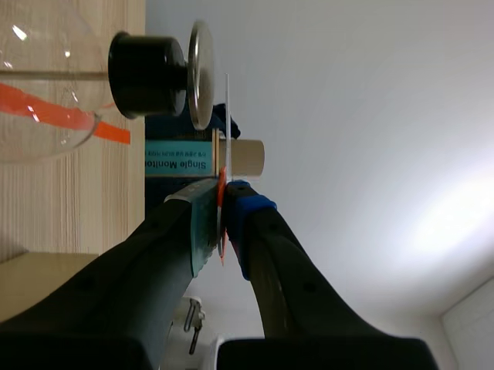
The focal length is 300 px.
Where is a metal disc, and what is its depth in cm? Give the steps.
Position in the image: (200, 74)
Endpoints: (201, 20), (201, 129)
Span in the image = 129 − 20 = 109 px
Real span ≈ 4.6 cm
Distance = focal length × real span / span in the image = 300 × 4.6 / 109 = 12.7 cm
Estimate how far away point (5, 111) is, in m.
0.210
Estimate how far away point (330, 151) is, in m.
1.166
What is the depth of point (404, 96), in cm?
98.2
